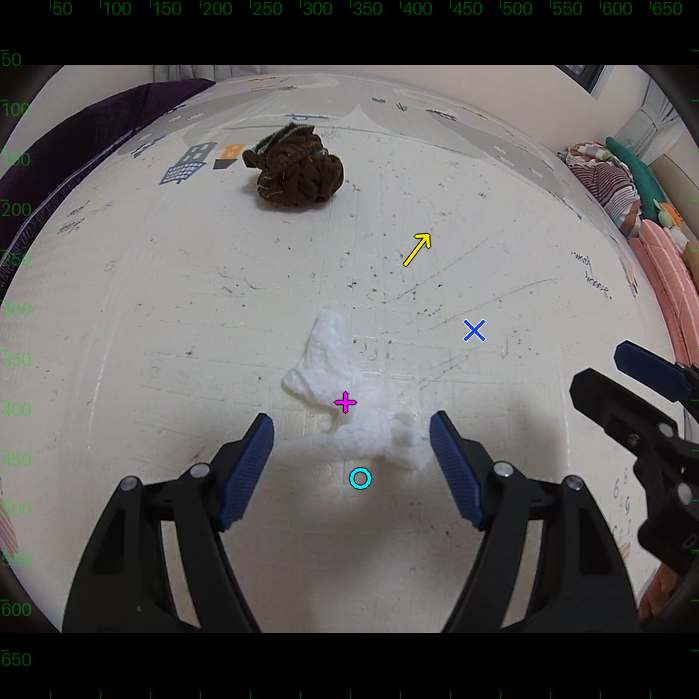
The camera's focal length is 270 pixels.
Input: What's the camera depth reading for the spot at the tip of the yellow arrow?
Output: 23 cm
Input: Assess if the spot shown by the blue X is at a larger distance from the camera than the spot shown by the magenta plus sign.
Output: Yes
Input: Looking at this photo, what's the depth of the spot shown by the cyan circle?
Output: 14 cm
